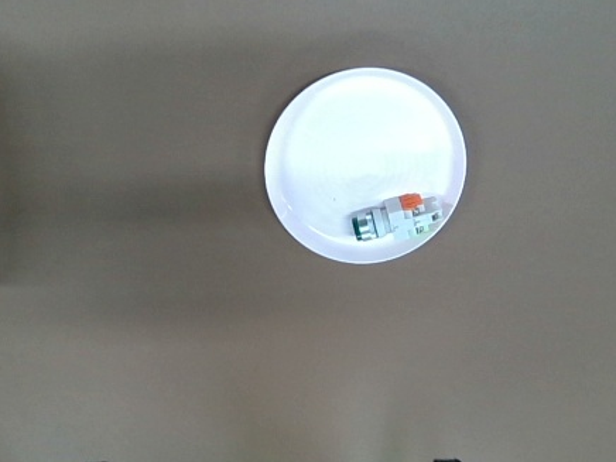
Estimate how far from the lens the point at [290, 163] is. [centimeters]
51.8 cm
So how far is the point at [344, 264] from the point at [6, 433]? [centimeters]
48.3 cm
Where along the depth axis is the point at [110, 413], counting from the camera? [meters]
0.650 m
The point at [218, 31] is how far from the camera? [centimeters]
48.1 cm
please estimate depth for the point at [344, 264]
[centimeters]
56.3 cm
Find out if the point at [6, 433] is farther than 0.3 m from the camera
Yes
